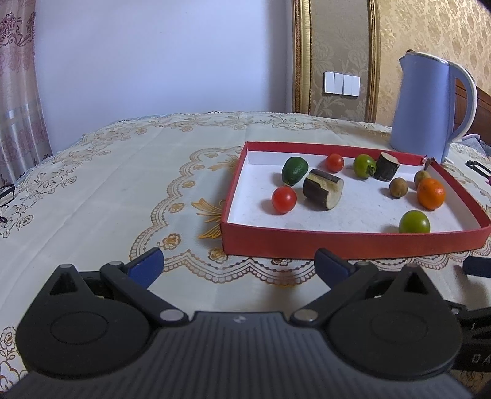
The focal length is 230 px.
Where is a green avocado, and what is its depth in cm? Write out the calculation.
Location: (295, 168)
Opposite edges: (282, 181), (304, 159)
Size in the image = √((304 - 282)² + (181 - 159)²) = 31 px
Actual size ≈ 3.9 cm
Distance = focal length · actual size / size in the image = 230 · 3.9 / 31 = 28.9 cm
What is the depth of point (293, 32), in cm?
70.8
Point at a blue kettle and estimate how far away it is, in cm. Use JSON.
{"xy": [425, 111], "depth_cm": 32.7}
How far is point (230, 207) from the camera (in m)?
0.225
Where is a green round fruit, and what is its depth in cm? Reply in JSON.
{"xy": [415, 220], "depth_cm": 16.9}
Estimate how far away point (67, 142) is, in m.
0.914
